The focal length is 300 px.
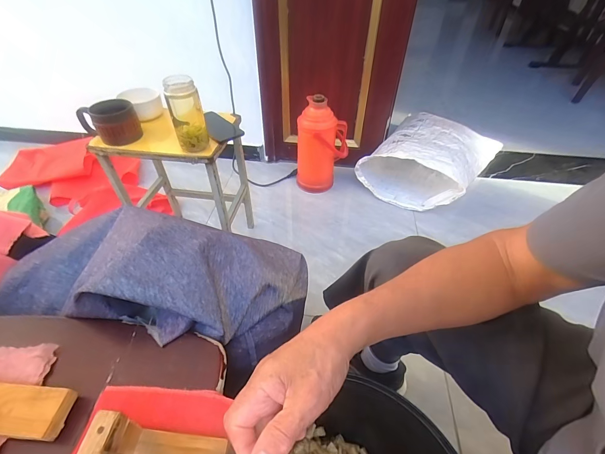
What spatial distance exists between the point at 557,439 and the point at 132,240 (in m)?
0.571

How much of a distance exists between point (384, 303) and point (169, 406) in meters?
0.260

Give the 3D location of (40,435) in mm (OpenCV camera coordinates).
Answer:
(-258, 205, 300)

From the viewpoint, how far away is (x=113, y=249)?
461mm

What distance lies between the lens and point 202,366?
371mm

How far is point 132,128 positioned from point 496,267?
0.793 meters

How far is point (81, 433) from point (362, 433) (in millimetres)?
467

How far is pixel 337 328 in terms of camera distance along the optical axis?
0.884 ft

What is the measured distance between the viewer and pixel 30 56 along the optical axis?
4.436 ft

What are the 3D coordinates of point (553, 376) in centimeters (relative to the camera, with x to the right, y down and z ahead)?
(28.7, 17.1, 34.8)

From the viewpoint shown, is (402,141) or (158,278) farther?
(402,141)

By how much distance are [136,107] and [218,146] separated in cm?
24.0

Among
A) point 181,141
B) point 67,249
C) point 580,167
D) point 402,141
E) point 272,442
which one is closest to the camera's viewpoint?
point 272,442

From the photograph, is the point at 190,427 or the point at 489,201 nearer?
the point at 190,427

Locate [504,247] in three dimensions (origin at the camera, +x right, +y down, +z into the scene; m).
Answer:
(0.216, 0.022, 0.325)

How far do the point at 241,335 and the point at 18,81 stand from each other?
1780mm

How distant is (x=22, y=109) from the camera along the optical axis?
1502 millimetres

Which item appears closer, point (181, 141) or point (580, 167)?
point (181, 141)

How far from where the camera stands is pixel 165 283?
384 mm

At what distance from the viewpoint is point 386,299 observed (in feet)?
0.971

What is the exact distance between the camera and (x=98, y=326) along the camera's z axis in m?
0.406

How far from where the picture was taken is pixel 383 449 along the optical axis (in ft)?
1.853

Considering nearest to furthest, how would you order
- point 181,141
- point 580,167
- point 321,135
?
point 181,141 → point 321,135 → point 580,167
